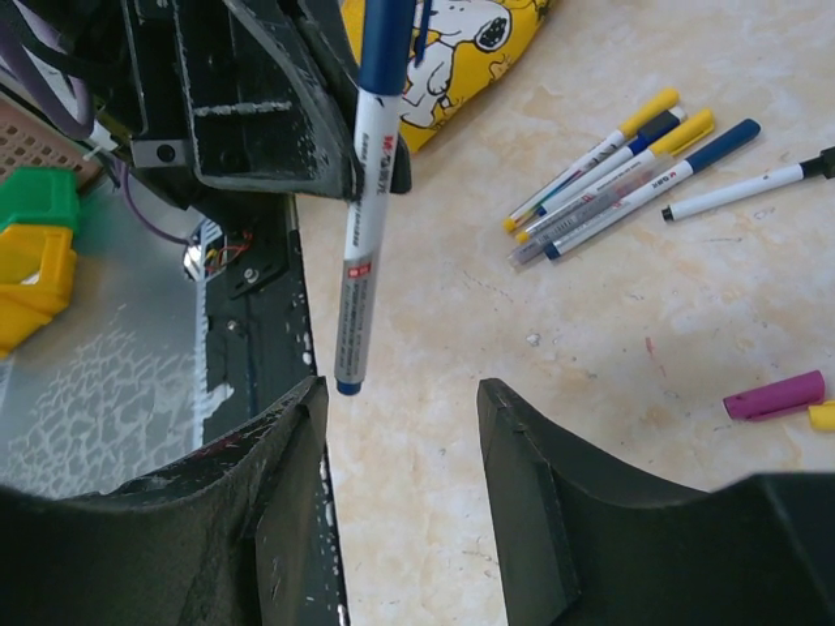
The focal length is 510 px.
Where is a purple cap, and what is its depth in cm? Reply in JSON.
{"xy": [774, 394], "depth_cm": 23.7}
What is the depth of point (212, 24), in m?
0.161
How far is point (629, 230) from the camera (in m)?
0.320
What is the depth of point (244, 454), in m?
0.088
